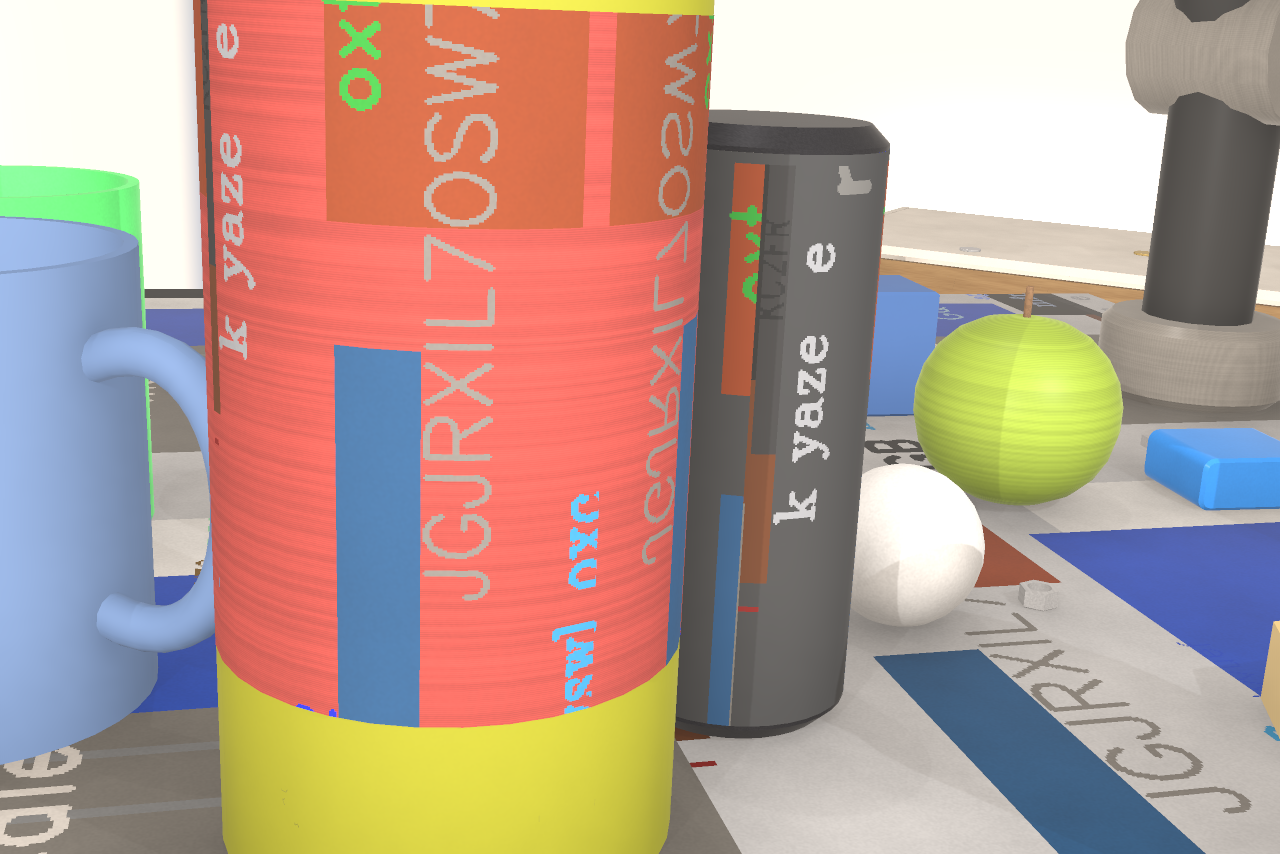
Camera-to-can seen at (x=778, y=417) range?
0.314 m.
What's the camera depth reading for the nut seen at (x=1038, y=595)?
About 0.417 m.
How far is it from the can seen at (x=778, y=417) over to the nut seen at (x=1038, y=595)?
Estimated: 0.140 m.
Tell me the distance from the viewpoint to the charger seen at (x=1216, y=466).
The depth is 0.506 m.
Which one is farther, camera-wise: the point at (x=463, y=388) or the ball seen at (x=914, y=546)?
The ball seen at (x=914, y=546) is deeper.
